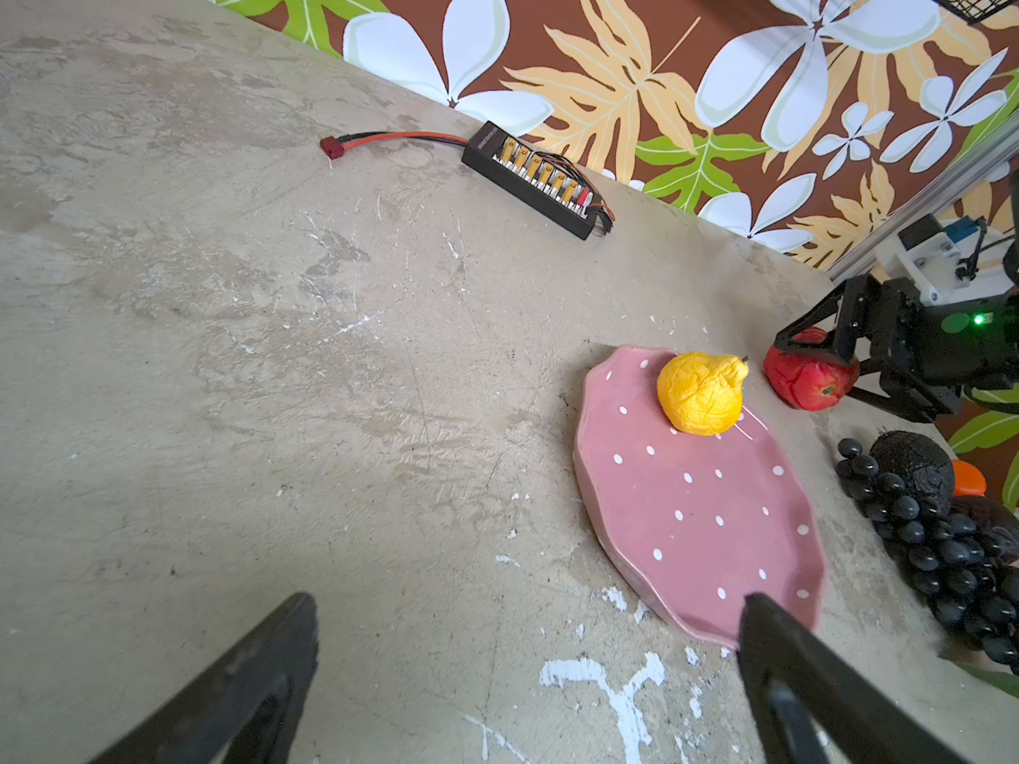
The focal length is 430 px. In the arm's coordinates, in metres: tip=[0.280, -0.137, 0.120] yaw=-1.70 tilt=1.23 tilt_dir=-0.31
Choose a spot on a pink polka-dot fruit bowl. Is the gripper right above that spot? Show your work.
Pink polka-dot fruit bowl: at (698, 507)
Spot straight below the gripper: (404, 688)
Offset right in the image ≈ 0.172 m
Offset up in the image ≈ 0.098 m
Image right, in the arm's axes = (cos(yaw), sin(yaw)) = (cos(-1.70), sin(-1.70)) = (-0.129, -0.992)
Image up, in the arm's axes = (-sin(yaw), cos(yaw)) = (0.992, -0.129)
Move = offset right * image right + offset up * image up = 0.172 * (-0.129, -0.992) + 0.098 * (0.992, -0.129) = (0.075, -0.183) m
Target = tip + move = (0.280, -0.137) + (0.075, -0.183) = (0.355, -0.320) m
Distance to move = sqrt(0.075^2 + (-0.183)^2) = 0.198 m
Lined up (within 0.02 m)? 0.198 >= 0.02, so no
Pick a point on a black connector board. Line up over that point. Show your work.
Black connector board: at (499, 155)
Spot straight below the gripper: (404, 688)
Offset right in the image ≈ 0.011 m
Offset up in the image ≈ 0.395 m
Image right, in the arm's axes = (cos(yaw), sin(yaw)) = (cos(-1.70), sin(-1.70)) = (-0.129, -0.992)
Image up, in the arm's axes = (-sin(yaw), cos(yaw)) = (0.992, -0.129)
Move = offset right * image right + offset up * image up = 0.011 * (-0.129, -0.992) + 0.395 * (0.992, -0.129) = (0.390, -0.062) m
Target = tip + move = (0.280, -0.137) + (0.390, -0.062) = (0.670, -0.199) m
Distance to move = sqrt(0.390^2 + (-0.062)^2) = 0.395 m
Lined up to begin with (within 0.02 m)? 0.395 >= 0.02, so no
